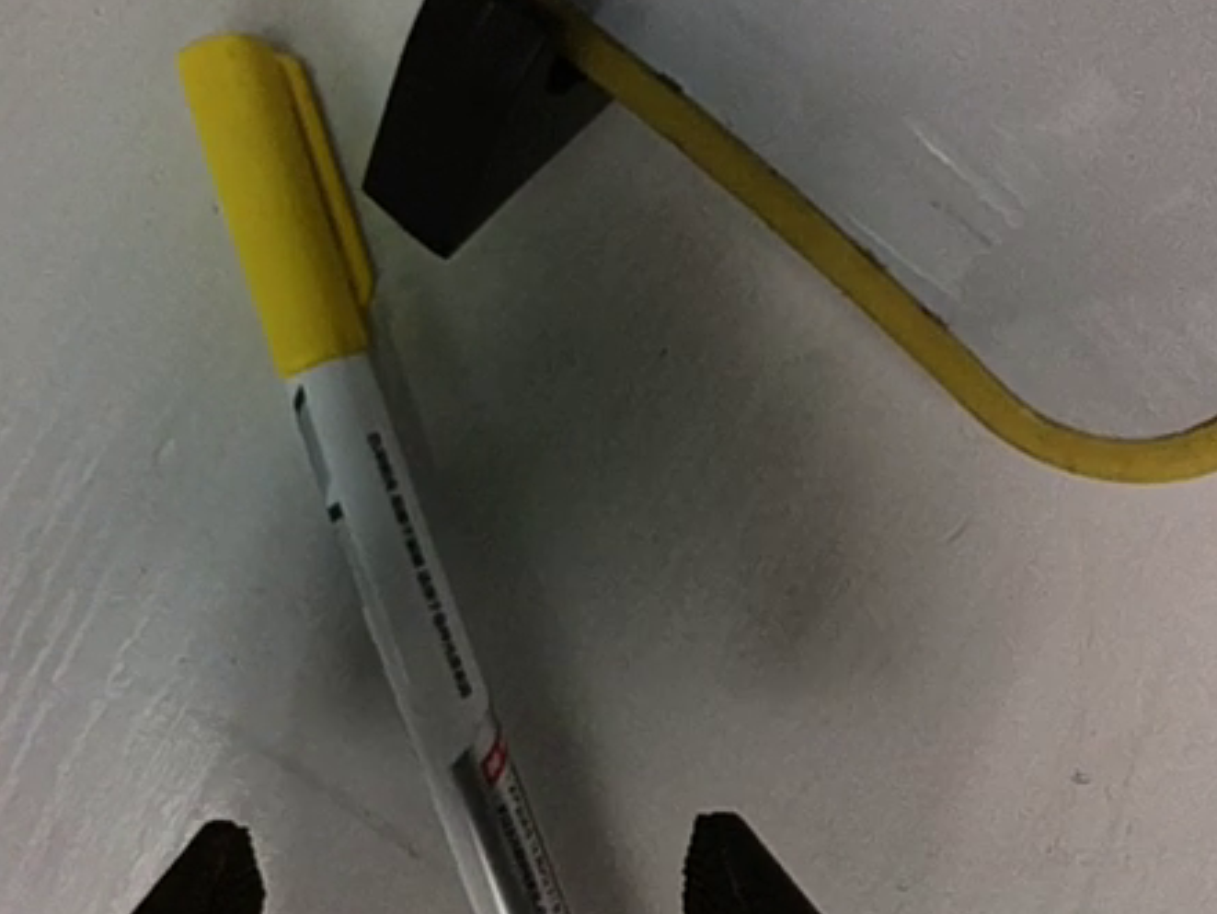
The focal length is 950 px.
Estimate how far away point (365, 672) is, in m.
0.112
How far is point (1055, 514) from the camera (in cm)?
11.4
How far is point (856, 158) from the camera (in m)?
0.091
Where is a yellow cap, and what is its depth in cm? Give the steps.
Position in the image: (282, 197)
Edge pixels: (223, 216), (338, 177)
Apparent span = √((338 - 223)² + (216 - 177)²) = 121 px
Real span ≈ 1.5 cm
Depth = focal length × real span / apparent span = 950 × 1.5 / 121 = 11.8 cm
